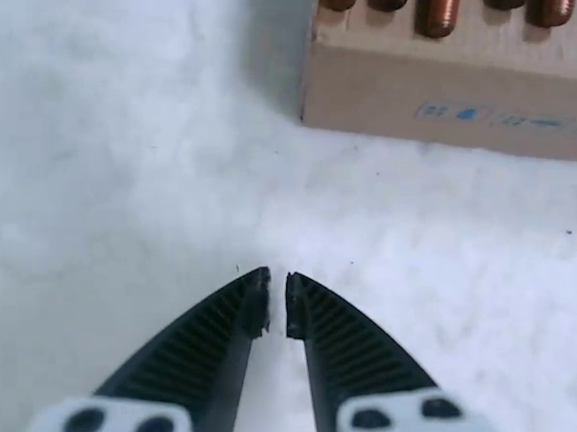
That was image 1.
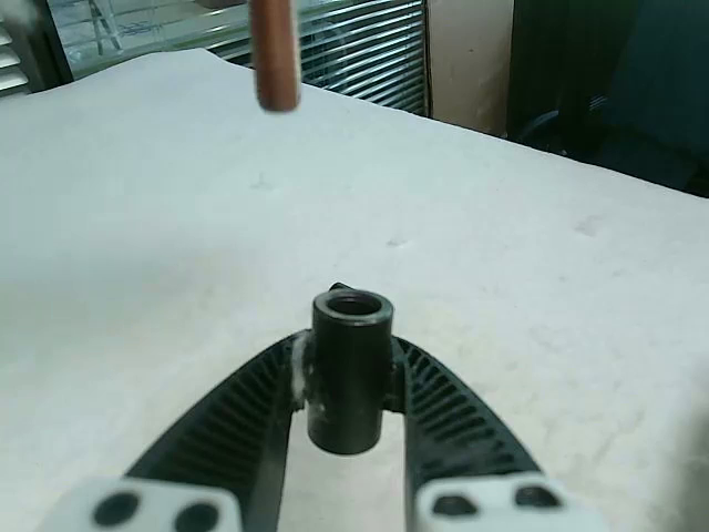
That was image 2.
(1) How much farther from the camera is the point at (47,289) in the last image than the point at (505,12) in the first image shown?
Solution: 16.7 centimeters
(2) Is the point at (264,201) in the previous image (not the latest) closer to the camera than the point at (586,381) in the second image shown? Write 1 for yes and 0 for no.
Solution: 1
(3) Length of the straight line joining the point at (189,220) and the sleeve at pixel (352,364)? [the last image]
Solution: 28.4 centimeters
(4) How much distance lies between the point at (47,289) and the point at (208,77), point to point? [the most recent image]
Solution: 39.6 centimeters
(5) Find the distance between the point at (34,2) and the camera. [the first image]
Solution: 17.9 centimeters
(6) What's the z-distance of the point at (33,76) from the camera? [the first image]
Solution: 17.6 centimeters
